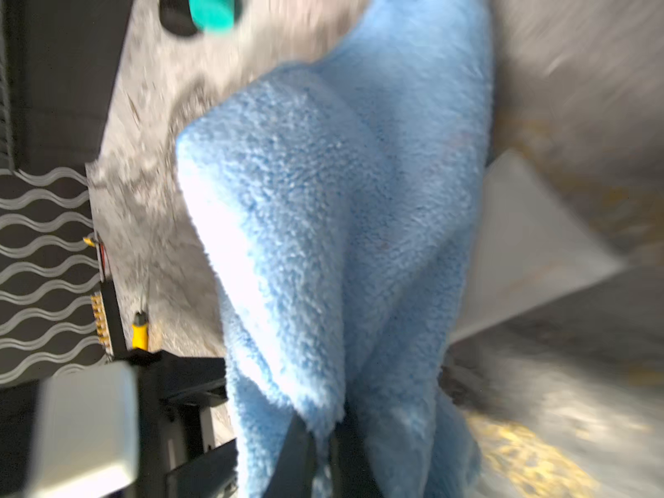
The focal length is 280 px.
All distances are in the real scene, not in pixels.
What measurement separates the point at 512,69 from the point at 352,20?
0.262ft

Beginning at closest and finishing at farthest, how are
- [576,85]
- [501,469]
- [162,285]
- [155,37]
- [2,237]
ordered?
[576,85], [501,469], [155,37], [162,285], [2,237]

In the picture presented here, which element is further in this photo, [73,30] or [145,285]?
[145,285]

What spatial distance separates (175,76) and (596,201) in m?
0.327

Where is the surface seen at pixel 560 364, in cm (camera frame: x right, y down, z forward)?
(8.4, 4.0, 10.5)

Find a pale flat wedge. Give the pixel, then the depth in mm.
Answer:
(533, 246), 105 mm

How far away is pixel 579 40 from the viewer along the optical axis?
9.0cm

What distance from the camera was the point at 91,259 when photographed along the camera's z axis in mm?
596

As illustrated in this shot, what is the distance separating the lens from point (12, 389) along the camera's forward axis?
3.89 inches

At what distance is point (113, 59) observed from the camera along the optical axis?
0.337m

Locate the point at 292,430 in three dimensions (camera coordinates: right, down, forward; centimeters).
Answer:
(-1.0, 4.5, 7.4)

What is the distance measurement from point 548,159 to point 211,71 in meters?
0.240

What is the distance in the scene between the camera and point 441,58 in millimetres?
101

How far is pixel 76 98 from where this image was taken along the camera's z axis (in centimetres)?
35.5

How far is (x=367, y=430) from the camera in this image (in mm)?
84

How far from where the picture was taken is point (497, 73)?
0.332ft

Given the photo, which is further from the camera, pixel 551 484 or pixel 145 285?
pixel 145 285

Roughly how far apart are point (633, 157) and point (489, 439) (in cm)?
11.2
